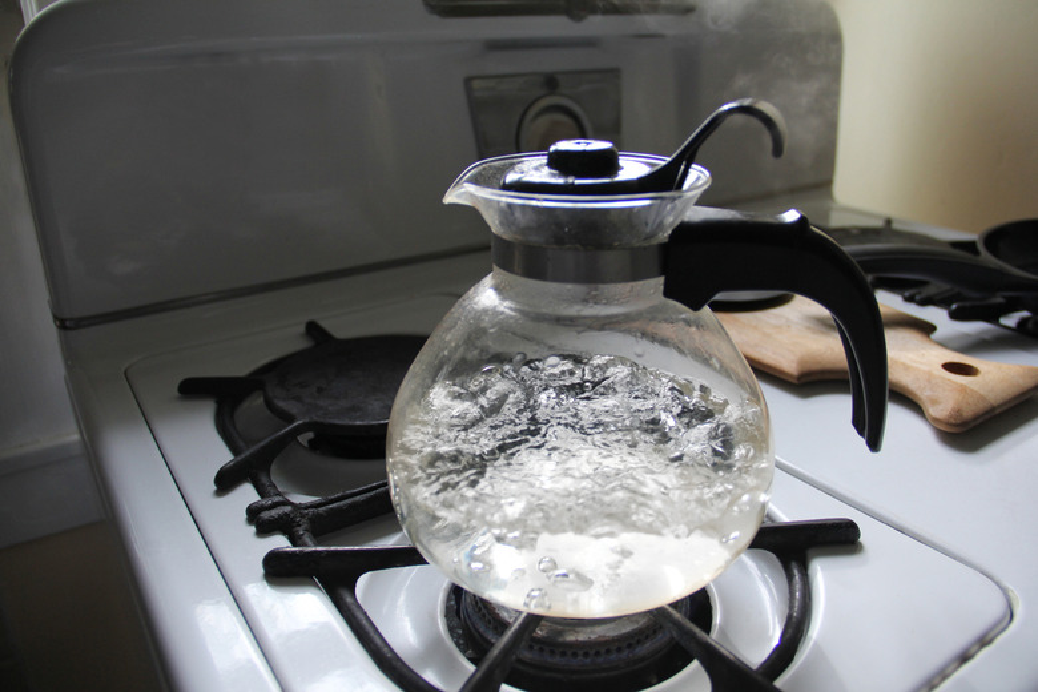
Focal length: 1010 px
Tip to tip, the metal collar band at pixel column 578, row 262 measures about 64mm.
